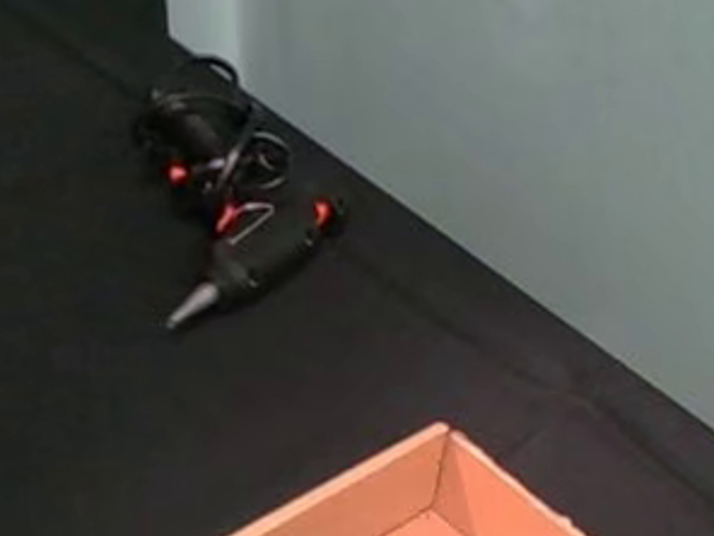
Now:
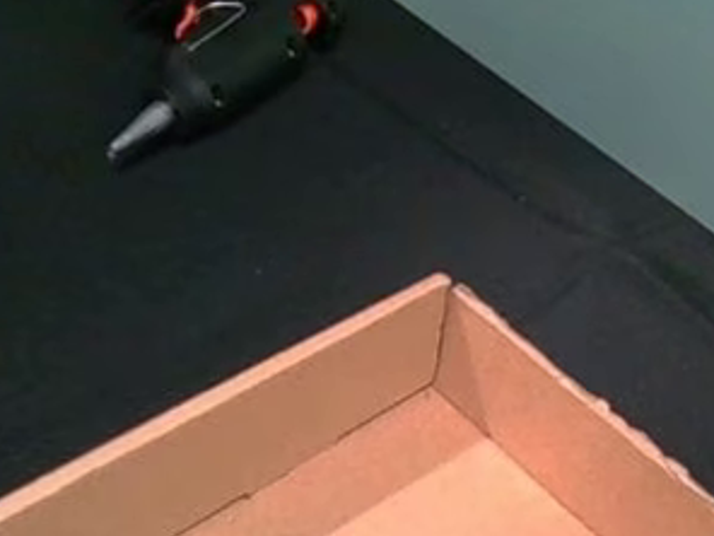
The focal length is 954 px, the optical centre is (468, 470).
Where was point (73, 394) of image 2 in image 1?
[150, 516]
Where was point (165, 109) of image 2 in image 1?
[211, 289]
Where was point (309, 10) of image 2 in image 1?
[322, 207]
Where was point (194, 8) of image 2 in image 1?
[232, 209]
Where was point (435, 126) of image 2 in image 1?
[423, 298]
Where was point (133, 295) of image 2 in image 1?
[192, 437]
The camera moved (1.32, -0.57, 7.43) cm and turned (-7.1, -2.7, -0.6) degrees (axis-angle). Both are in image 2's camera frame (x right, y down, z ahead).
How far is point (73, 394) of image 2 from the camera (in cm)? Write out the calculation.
In image 1: (150, 516)
Lens distortion: small
Without the rotation = (150, 516) rotated by (7.1, 2.7, 0.6) degrees = (199, 395)
Parallax in x = 199 - 73 = 126 px
Pixels from centre = 199 - 468 = -269 px
Depth = (focal length · move right - pixels from centre · move ahead) / parallax = (954 · 1.32 - (-269) · 7.43) / 126 = (1259.28 - (-1998.67)) / 126 = 3257.95 / 126 = 25.9 cm
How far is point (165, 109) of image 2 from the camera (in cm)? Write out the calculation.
In image 1: (211, 289)
Lens distortion: small
Without the rotation = (211, 289) rotated by (7.1, 2.7, 0.6) degrees = (254, 163)
Parallax in x = 254 - 165 = 89 px
Pixels from centre = 254 - 468 = -214 px
Depth = (focal length · move right - pixels from centre · move ahead) / parallax = (954 · 1.32 - (-214) · 7.43) / 89 = (1259.28 - (-1590.02)) / 89 = 2849.3 / 89 = 32.0 cm
